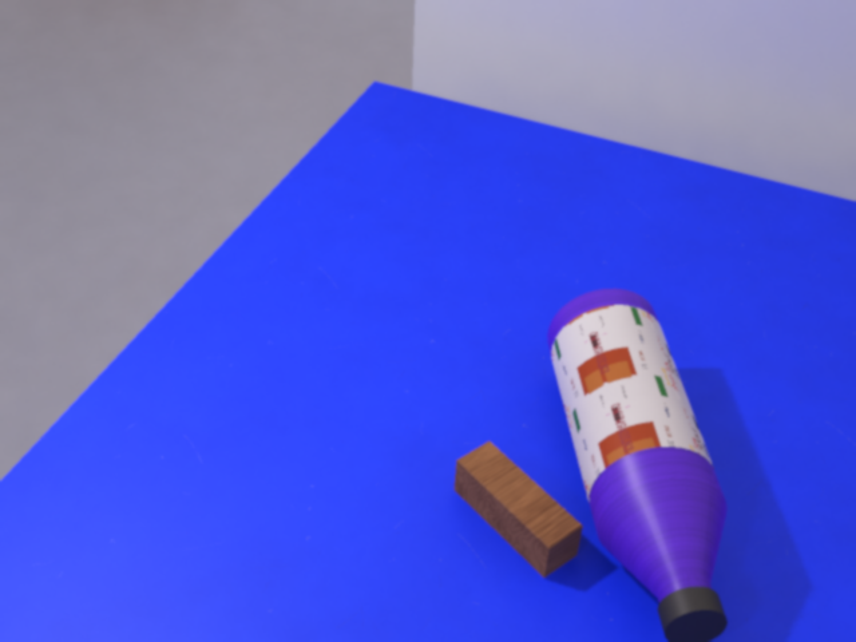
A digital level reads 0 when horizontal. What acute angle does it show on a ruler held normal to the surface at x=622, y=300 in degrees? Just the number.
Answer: 81
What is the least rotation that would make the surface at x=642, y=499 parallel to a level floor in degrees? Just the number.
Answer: 41
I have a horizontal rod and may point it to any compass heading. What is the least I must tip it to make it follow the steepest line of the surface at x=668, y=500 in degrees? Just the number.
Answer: 28
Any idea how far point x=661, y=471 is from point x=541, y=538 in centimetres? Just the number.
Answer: 7
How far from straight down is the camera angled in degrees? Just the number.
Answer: 48
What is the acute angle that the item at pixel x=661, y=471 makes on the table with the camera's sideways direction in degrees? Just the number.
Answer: 84
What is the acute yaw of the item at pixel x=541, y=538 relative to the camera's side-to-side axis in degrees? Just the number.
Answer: 51
